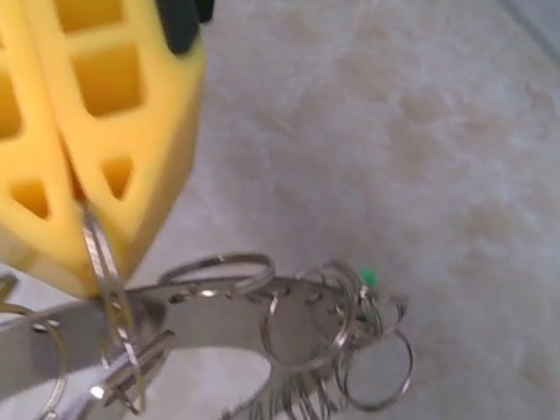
Does the spot at pixel column 116, row 245 or the spot at pixel column 481, row 245 sit farther from the camera? Answer in a sentence.
The spot at pixel column 481, row 245 is the farther one.
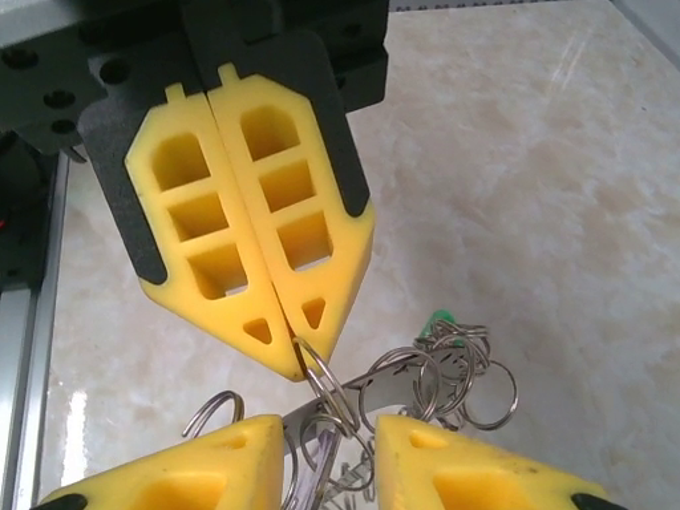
Does the spot at pixel column 138, row 130 or the spot at pixel column 392, row 61 sit farther from the camera? Answer in a sentence.
The spot at pixel column 392, row 61 is the farther one.
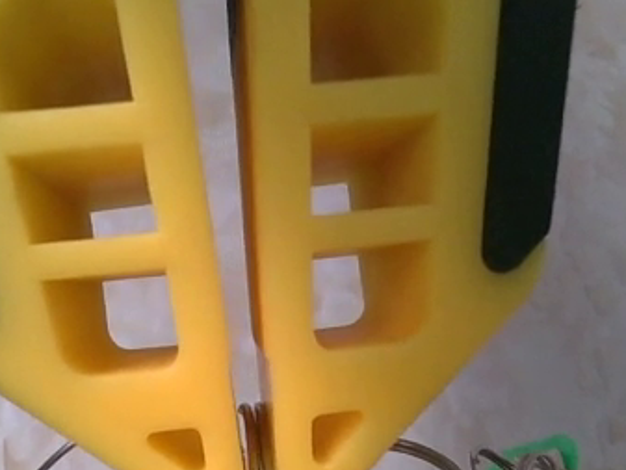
Does the spot at pixel column 567, row 446 or the spot at pixel column 543, row 205 sit farther from the camera? Answer in a sentence.
The spot at pixel column 567, row 446 is the farther one.
